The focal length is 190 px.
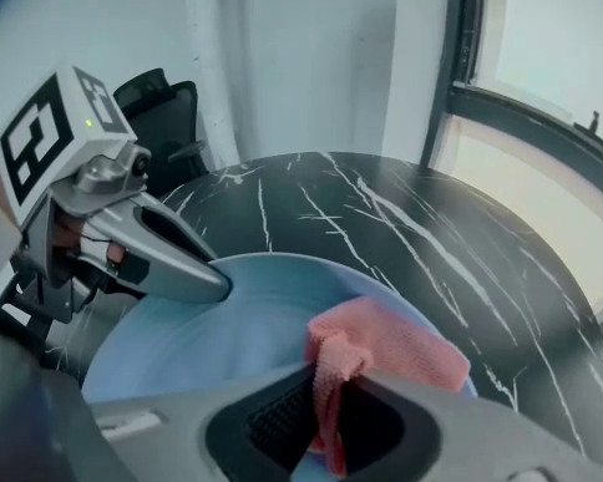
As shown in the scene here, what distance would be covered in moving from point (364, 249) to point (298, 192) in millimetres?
156

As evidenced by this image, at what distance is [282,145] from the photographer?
78.0 cm

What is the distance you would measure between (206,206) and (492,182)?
814 millimetres

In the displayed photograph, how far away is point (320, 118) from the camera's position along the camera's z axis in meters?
0.542

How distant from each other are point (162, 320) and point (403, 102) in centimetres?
58.2

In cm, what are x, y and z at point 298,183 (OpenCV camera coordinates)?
(-0.6, -9.9, 32.3)

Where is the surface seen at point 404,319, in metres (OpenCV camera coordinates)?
(0.066, 0.050, 0.102)

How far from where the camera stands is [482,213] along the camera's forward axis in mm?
221

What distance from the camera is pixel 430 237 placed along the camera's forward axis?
0.189 metres

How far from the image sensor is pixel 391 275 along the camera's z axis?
155 millimetres

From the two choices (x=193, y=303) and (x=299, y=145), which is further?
(x=299, y=145)

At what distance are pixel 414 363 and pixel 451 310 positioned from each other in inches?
2.73

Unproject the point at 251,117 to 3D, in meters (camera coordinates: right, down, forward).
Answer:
(-0.268, -0.628, 0.892)

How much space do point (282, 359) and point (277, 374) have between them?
0.044 metres

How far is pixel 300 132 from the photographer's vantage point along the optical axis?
0.647m

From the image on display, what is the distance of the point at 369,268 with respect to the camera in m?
0.166

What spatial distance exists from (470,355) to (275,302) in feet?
0.508

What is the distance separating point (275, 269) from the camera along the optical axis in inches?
5.55

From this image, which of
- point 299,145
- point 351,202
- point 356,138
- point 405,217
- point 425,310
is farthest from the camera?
point 299,145

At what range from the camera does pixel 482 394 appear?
65 millimetres

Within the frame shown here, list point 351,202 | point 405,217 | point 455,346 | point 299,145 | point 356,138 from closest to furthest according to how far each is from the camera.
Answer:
point 455,346, point 405,217, point 351,202, point 356,138, point 299,145

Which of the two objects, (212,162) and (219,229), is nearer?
(219,229)

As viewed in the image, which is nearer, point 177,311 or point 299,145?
point 177,311
